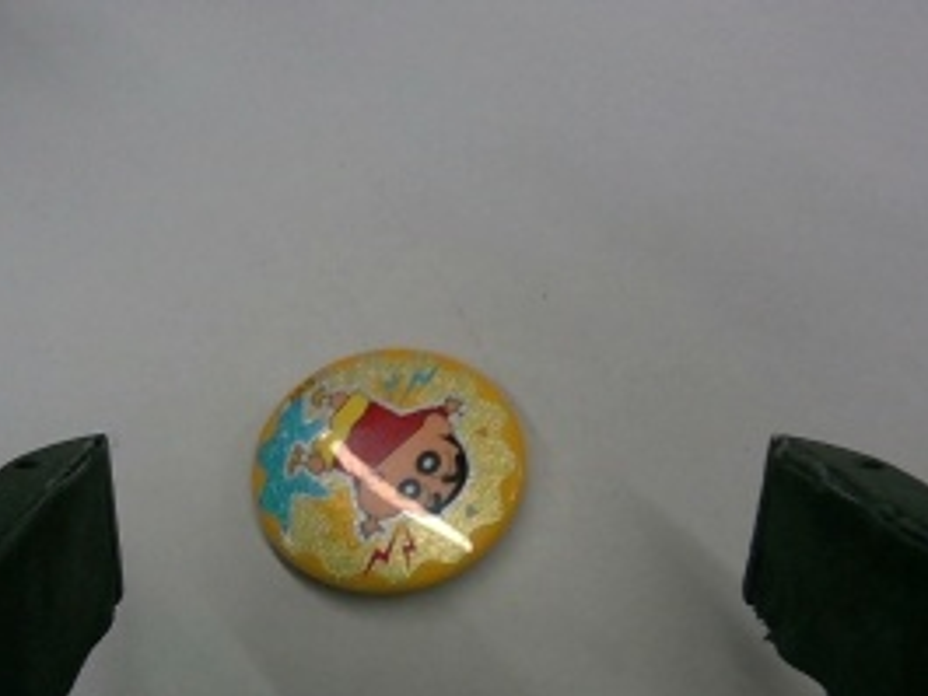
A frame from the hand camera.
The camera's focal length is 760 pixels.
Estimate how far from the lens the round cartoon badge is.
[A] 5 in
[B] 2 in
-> [A] 5 in
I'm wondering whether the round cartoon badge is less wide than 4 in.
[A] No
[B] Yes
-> [B] Yes
